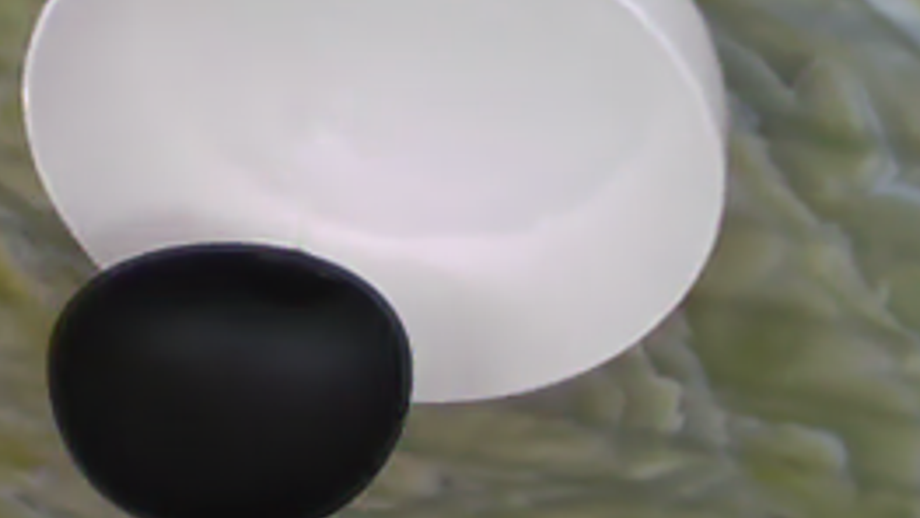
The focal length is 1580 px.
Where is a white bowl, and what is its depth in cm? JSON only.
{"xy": [369, 71], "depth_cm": 46.9}
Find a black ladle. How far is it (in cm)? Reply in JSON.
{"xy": [229, 365], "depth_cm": 31.1}
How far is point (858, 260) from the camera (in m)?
0.508
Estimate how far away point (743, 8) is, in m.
0.442
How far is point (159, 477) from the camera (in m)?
0.307
